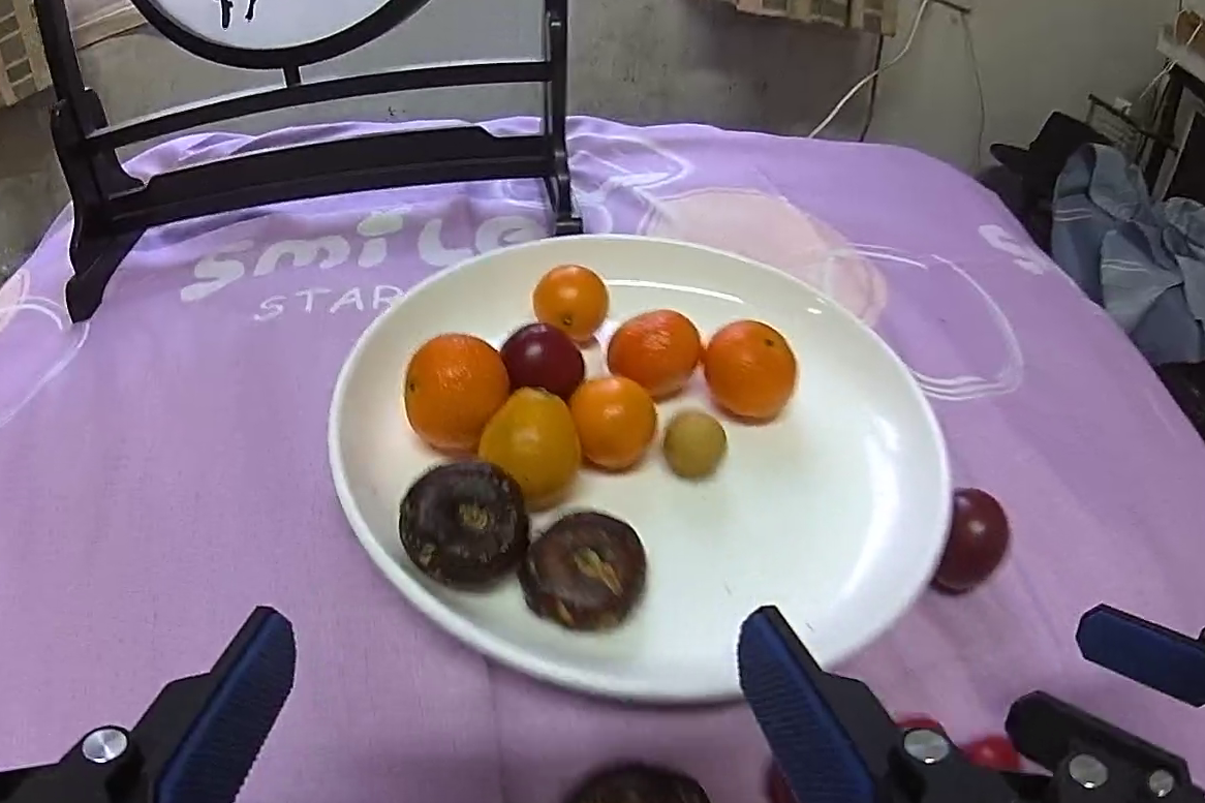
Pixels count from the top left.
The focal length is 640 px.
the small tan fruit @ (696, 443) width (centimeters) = 2.6
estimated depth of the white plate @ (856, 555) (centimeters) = 21.9
